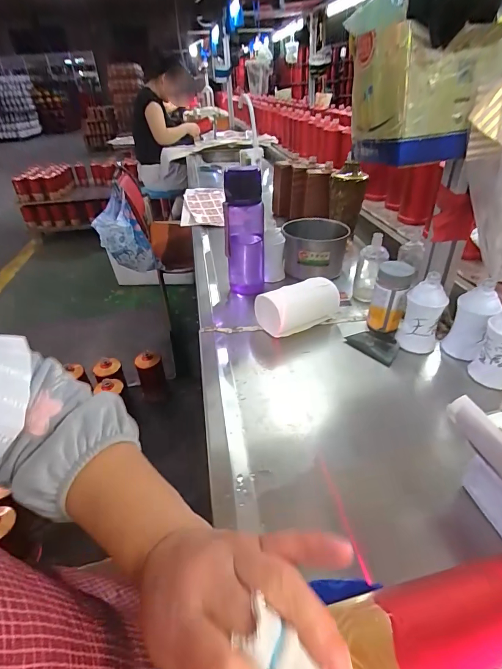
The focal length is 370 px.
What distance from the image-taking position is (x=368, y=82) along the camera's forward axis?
42.6 centimetres

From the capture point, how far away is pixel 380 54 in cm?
40.5

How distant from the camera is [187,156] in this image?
206.9cm

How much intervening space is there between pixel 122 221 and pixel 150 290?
0.986 meters

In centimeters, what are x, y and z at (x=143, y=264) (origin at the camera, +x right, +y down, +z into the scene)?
(-41.4, -26.8, 140.2)

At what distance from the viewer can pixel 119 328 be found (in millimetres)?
1662

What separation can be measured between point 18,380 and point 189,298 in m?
1.831

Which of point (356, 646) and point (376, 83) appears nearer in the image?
point (356, 646)

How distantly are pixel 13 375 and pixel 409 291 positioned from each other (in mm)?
509

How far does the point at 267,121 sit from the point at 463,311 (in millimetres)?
2384

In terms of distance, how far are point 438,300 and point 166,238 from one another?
1.205 metres

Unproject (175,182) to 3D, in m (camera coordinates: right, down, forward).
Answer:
(-0.471, -0.952, 2.283)

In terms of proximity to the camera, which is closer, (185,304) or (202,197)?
(202,197)

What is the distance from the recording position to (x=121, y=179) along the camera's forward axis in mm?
1624

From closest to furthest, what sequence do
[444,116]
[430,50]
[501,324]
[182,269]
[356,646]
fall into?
[356,646] < [430,50] < [444,116] < [501,324] < [182,269]

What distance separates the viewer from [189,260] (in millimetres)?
1502

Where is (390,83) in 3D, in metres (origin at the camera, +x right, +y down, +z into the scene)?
(0.157, -0.282, 0.410)

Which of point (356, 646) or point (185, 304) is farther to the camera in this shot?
point (185, 304)

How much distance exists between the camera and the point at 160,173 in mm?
2296

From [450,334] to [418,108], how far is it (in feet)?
1.047

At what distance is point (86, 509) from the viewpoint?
0.842 feet

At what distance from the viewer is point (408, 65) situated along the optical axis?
380 millimetres

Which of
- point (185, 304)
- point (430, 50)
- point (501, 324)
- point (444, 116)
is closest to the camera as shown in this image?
point (430, 50)
